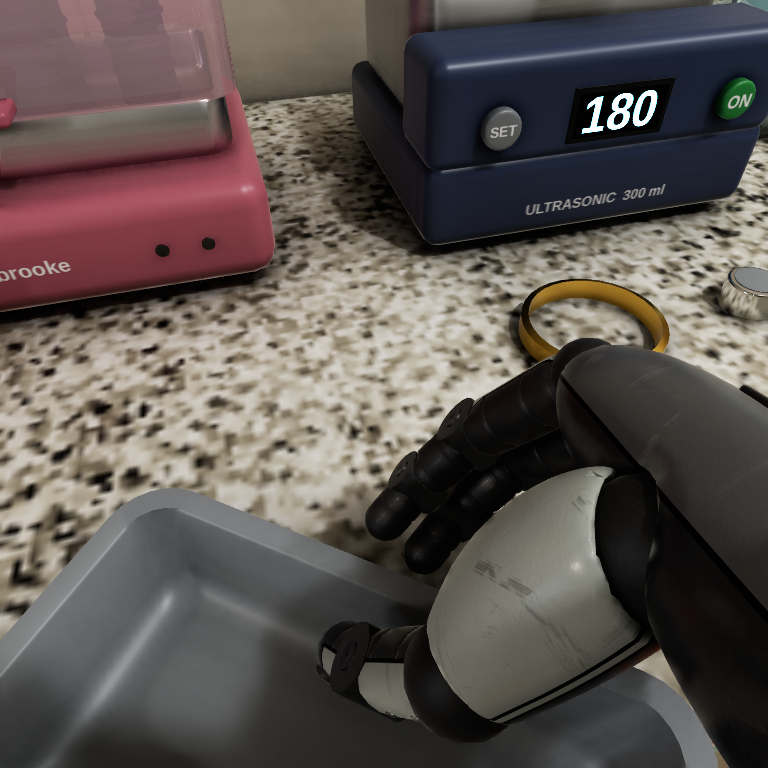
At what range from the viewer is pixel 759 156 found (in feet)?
1.28

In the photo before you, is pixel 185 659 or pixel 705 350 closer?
pixel 185 659

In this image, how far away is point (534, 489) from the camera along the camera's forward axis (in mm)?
83

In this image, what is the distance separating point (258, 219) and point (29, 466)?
0.14m

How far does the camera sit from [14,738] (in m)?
0.14

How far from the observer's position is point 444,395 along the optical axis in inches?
9.51

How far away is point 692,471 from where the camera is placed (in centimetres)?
6.8

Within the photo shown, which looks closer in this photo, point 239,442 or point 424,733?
point 424,733

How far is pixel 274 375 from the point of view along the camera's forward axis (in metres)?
0.25

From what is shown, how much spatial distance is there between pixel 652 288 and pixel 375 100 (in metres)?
0.19

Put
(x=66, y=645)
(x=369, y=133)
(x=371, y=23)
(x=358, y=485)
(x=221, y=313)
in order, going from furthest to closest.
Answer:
(x=369, y=133) → (x=371, y=23) → (x=221, y=313) → (x=358, y=485) → (x=66, y=645)

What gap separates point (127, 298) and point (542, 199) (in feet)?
0.69

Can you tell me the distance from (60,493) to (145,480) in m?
0.03

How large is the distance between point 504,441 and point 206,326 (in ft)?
0.59

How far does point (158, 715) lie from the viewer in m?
0.16

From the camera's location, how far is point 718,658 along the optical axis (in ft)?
0.18

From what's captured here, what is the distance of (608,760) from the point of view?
142 mm

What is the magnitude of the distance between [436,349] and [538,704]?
189 millimetres

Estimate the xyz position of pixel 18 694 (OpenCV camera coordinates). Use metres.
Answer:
(-0.086, 0.073, 0.142)

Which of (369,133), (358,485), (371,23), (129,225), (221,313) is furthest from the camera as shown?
(369,133)

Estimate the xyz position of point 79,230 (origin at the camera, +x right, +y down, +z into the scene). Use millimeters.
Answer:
(-127, -64, 251)

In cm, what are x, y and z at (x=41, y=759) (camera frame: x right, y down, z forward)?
(-8.4, 9.2, 14.7)

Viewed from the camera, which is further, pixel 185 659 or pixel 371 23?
pixel 371 23
